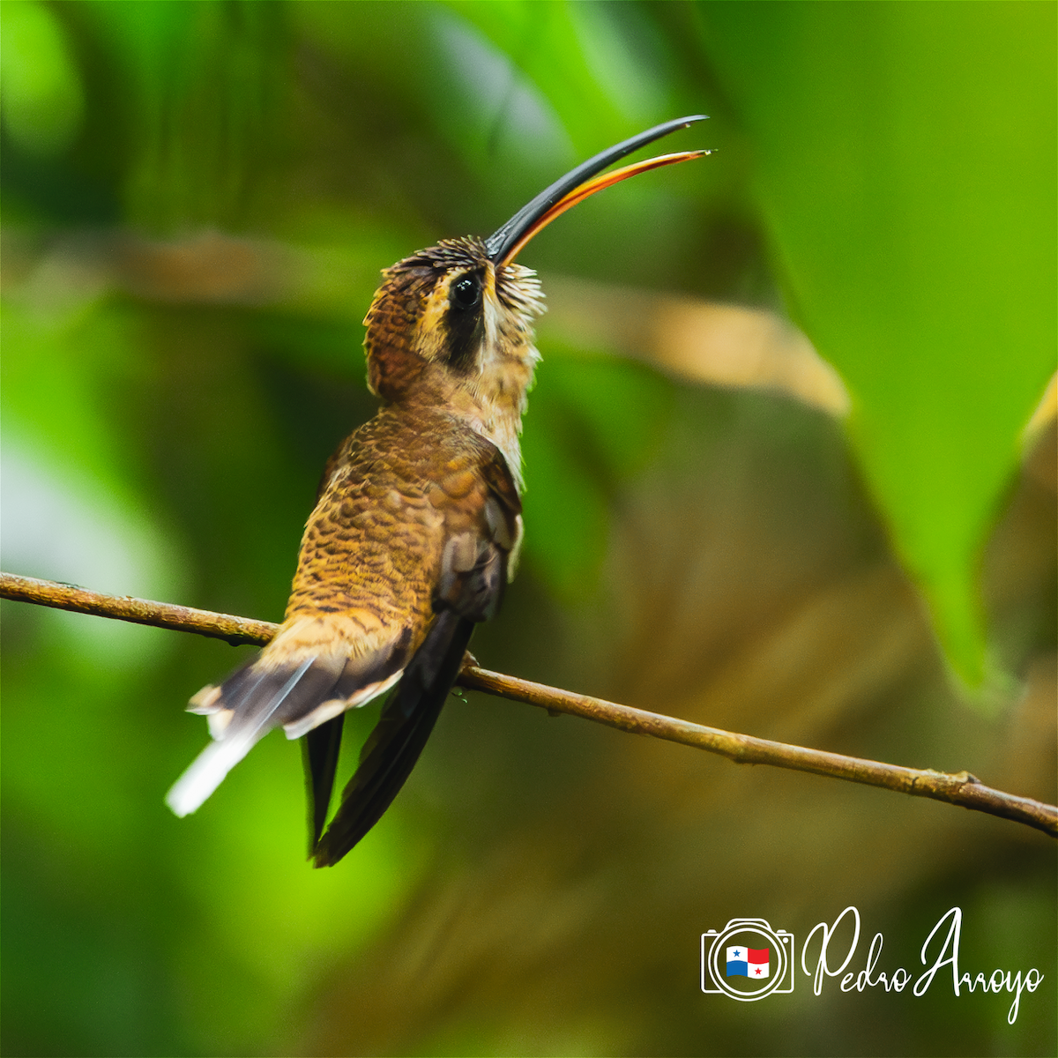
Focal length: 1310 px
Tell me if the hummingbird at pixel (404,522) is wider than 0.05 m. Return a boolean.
false
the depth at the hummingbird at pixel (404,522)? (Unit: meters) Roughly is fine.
0.19 m or so.
